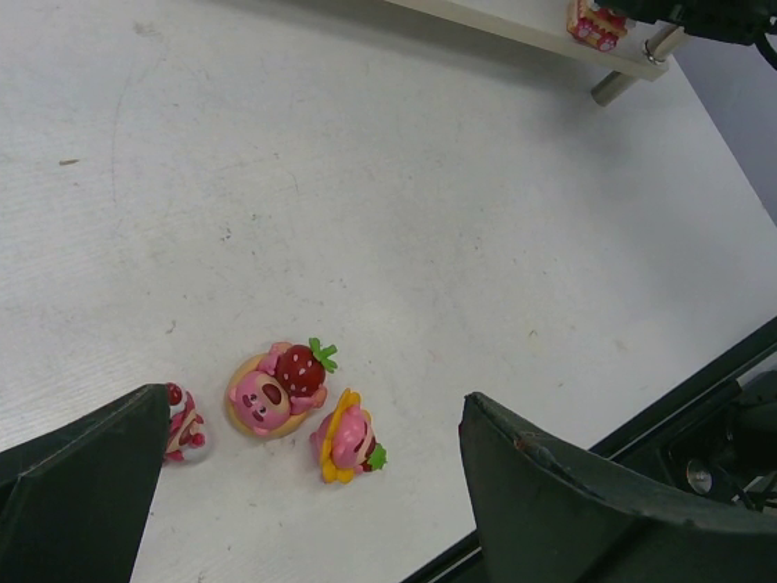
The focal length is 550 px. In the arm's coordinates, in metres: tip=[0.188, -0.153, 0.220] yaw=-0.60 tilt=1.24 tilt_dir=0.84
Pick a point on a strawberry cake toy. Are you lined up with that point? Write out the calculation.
Strawberry cake toy: pixel (273, 391)
Spot straight below the gripper: (201, 468)
Offset right in the image ≈ 0.033 m
Offset up in the image ≈ 0.043 m
Image right, in the arm's axes = (cos(yaw), sin(yaw)) = (cos(-0.60), sin(-0.60)) = (0.825, -0.565)
Image up, in the arm's axes = (-sin(yaw), cos(yaw)) = (0.565, 0.825)
Move = offset right × image right + offset up × image up = 0.033 × (0.825, -0.565) + 0.043 × (0.565, 0.825) = (0.052, 0.017) m
Goal = tip + move = (0.188, -0.153) + (0.052, 0.017) = (0.240, -0.136) m
Length of the move = √(0.052² + 0.017²) = 0.055 m
Lined up (within 0.02 m)? 0.055 ≥ 0.02, so no
